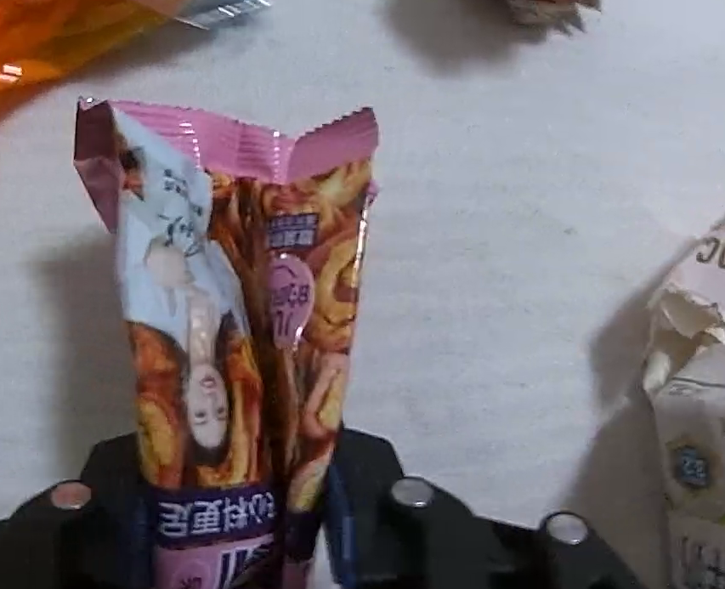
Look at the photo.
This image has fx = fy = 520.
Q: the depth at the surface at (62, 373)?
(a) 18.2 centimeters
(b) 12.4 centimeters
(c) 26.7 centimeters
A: (b)
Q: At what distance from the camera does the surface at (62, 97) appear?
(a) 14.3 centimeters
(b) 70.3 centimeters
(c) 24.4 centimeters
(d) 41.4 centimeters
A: (a)
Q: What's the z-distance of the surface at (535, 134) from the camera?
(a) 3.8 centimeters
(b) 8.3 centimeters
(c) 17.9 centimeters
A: (c)
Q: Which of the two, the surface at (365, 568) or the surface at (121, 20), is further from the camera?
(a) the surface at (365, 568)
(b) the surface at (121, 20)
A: (b)
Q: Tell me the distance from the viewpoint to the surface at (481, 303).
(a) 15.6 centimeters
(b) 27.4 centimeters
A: (a)
